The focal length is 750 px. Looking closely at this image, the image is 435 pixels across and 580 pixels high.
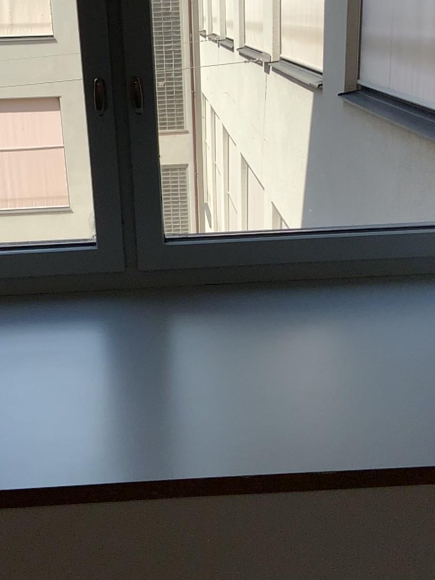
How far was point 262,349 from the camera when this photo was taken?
1408 mm

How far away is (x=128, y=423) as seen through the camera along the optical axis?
1.16 metres

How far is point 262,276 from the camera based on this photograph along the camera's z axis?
1.75 metres

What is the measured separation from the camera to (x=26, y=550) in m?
1.07

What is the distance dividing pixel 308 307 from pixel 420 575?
609 mm

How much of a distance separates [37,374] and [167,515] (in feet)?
1.30

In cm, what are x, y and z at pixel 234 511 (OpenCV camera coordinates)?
(2, 31, 108)

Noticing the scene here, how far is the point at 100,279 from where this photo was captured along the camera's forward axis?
171 cm

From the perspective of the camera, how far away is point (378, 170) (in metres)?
3.92

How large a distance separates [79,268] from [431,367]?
813mm

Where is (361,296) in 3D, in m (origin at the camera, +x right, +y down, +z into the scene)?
(0.31, 0.01, 1.66)

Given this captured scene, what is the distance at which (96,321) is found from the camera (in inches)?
61.1

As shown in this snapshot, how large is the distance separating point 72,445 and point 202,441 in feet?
0.63

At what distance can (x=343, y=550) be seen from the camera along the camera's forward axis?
3.66 ft

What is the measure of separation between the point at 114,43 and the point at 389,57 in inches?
111

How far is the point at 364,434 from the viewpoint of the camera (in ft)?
3.71

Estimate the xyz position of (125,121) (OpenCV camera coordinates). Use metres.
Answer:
(-0.20, -0.36, 1.58)
